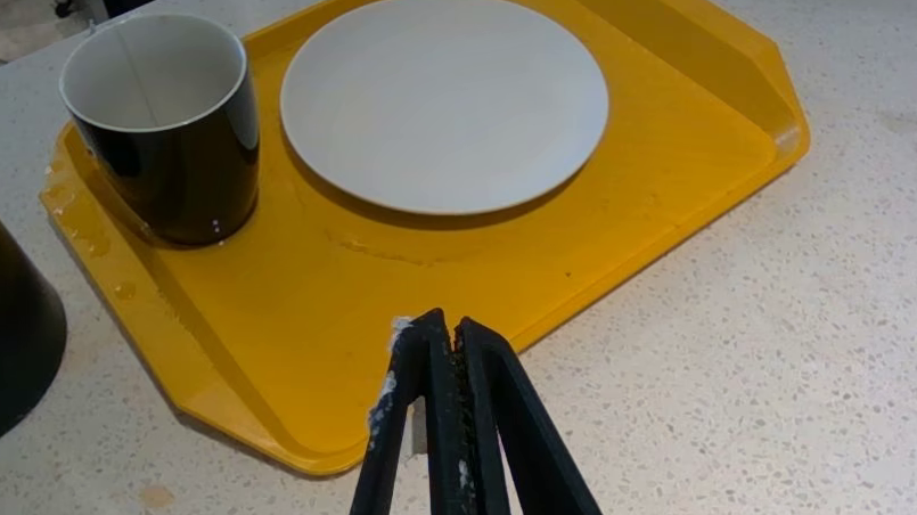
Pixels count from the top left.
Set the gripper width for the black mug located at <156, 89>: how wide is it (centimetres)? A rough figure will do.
8 centimetres wide.
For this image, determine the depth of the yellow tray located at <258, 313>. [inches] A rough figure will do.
16 inches or so.
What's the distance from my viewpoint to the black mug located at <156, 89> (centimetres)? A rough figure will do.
The camera is 40 centimetres from the black mug located at <156, 89>.
